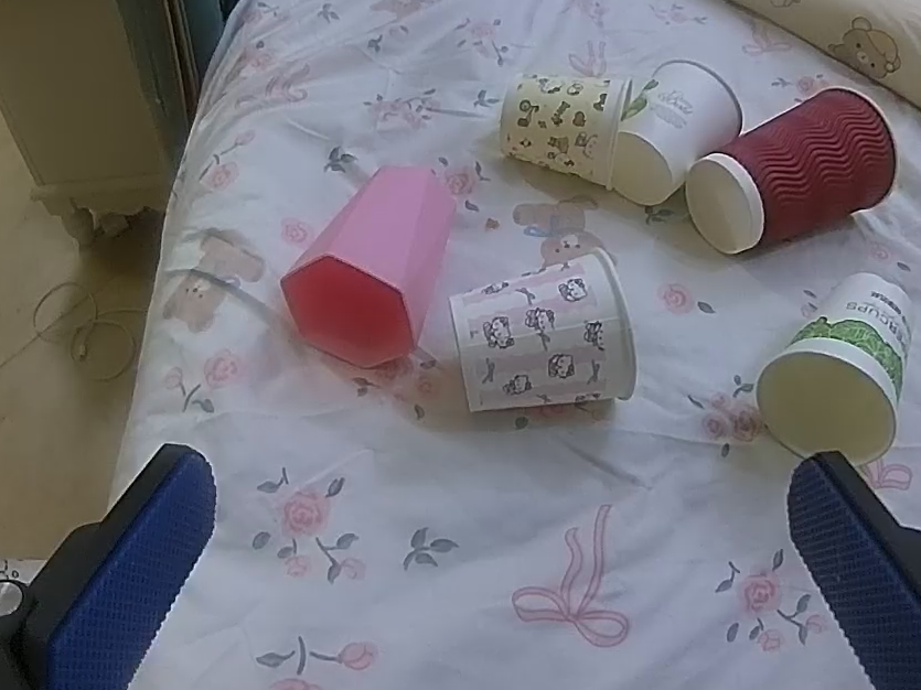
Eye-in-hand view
Along the viewing direction, how far away is the ribbed dark red cup @ (823, 161)?
Answer: 36.3 centimeters
Pick the farther one: the cartoon-print paper cup @ (547, 335) or the white cup @ (682, 111).
Answer: the white cup
Tell me the width of the cartoon-print paper cup @ (547, 335) in the real world.
Answer: 7.1 centimeters
